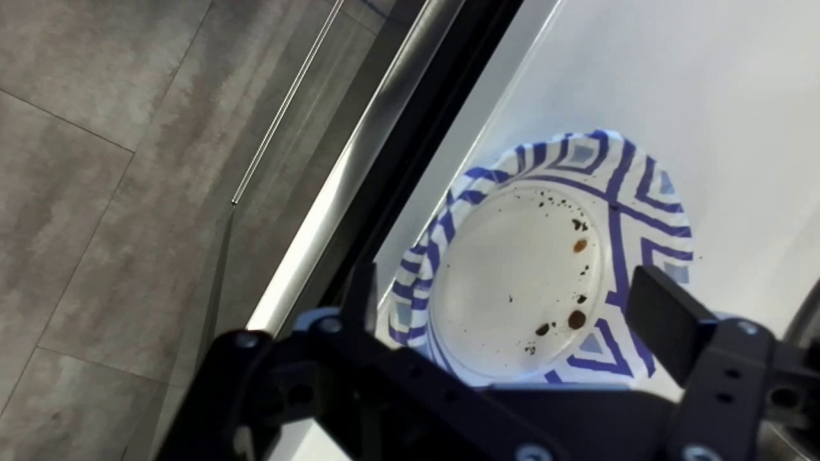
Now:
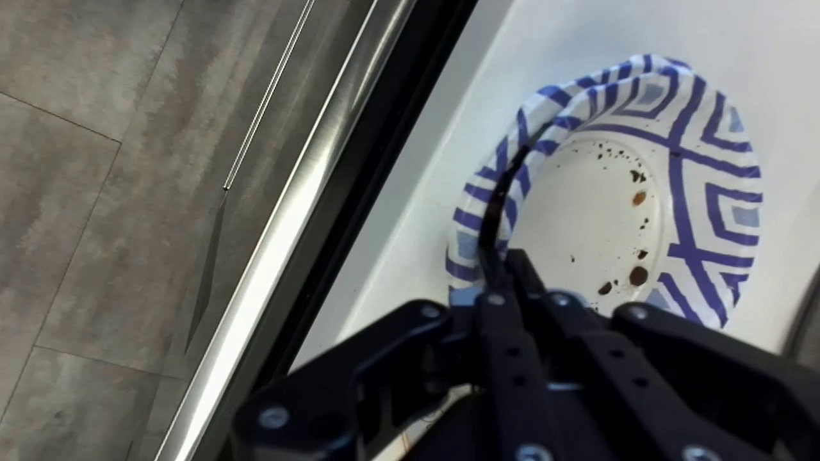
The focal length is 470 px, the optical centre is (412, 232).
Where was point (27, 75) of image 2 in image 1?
[48, 85]
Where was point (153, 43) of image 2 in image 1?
[171, 59]
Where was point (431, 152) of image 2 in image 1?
[435, 204]
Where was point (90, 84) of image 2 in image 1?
[108, 95]
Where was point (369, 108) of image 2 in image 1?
[381, 157]
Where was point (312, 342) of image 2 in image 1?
hidden
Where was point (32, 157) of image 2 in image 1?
[48, 163]
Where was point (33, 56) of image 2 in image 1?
[55, 66]
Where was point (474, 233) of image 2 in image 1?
moved
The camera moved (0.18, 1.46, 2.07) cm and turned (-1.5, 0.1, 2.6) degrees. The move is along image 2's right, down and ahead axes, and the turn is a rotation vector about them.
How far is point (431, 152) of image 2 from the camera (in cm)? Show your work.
In image 1: (435, 204)
Lens distortion: small
Corrected for the turn = (435, 204) rotated by (1.5, -0.1, -2.6) degrees = (433, 191)
Parallax in y = 191 - 152 = 39 px
Pixels from centre = 191 - 232 = -41 px
Depth = (focal length * move down - pixels from centre * move ahead) / parallax = (470 * 1.46 - (-41) * 2.07) / 39 = (686.2 - (-84.87)) / 39 = 771.07 / 39 = 19.8 cm
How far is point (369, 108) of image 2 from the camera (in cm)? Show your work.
In image 1: (381, 157)
Lens distortion: small
Corrected for the turn = (381, 157) rotated by (1.5, -0.1, -2.6) degrees = (376, 146)
Parallax in y = 146 - 108 = 38 px
Pixels from centre = 146 - 232 = -86 px
Depth = (focal length * move down - pixels from centre * move ahead) / parallax = (470 * 1.46 - (-86) * 2.07) / 38 = (686.2 - (-178.02)) / 38 = 864.22 / 38 = 22.7 cm
